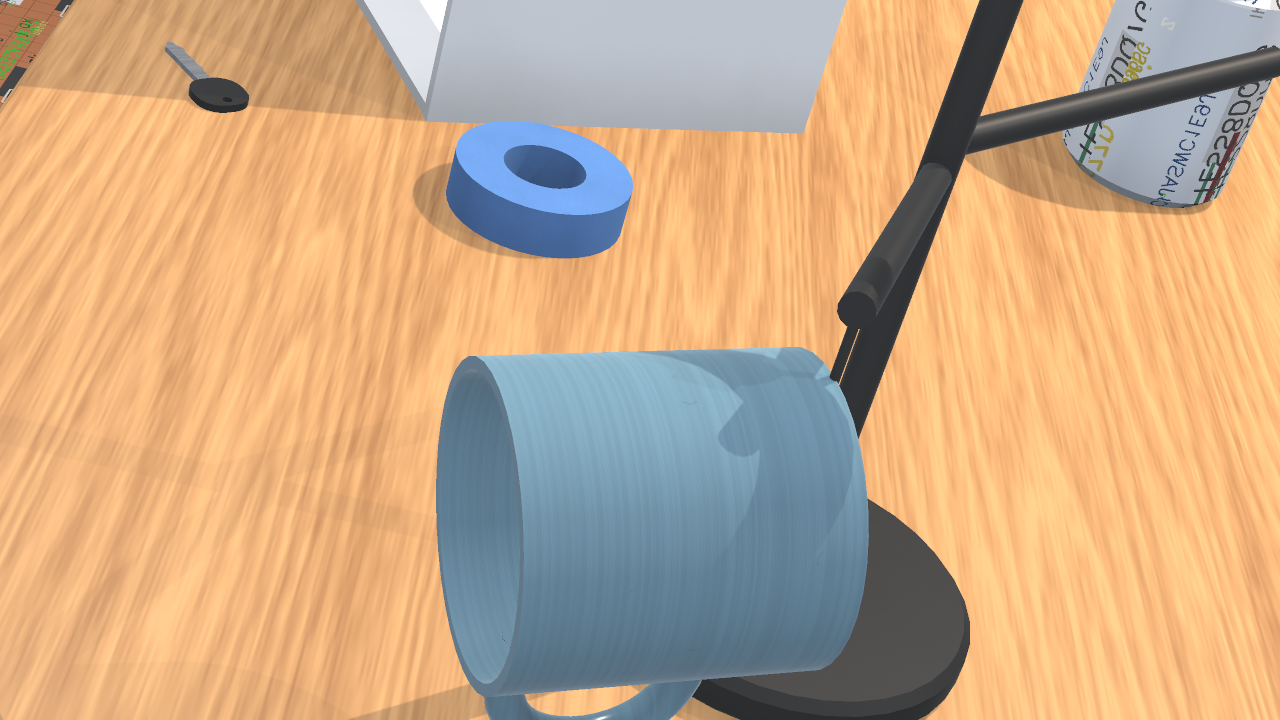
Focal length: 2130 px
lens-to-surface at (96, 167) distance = 29.9 inches
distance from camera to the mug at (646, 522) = 17.6 inches
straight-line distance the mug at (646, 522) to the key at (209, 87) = 17.1 inches
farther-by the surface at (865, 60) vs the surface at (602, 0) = 6.4 inches
